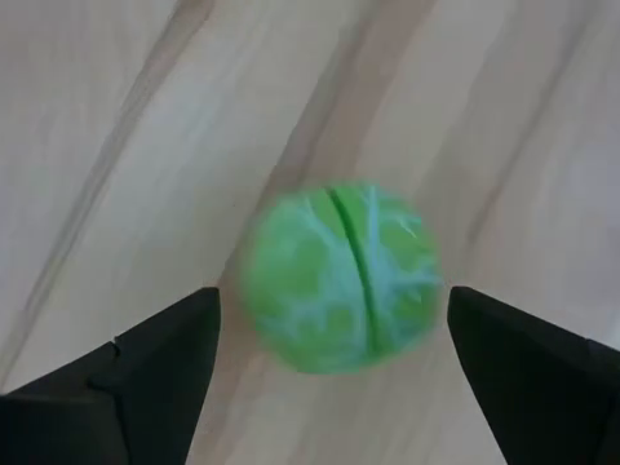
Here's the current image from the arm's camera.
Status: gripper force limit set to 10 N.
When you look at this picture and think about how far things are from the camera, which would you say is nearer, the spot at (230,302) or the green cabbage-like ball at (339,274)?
green cabbage-like ball at (339,274)
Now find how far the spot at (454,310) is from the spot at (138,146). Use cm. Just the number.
10
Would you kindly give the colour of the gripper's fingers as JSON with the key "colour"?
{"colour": "black"}
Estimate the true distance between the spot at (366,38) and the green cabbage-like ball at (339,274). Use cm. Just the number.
8
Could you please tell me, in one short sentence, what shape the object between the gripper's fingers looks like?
It looks roughly round.
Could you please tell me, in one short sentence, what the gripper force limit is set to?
The gripper force limit is set to 10 N.
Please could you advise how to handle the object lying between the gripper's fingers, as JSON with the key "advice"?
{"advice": "Centre the fingers on either side of it, close slowly with a gentle grip, and check that it doesn't roll or slip before lifting."}
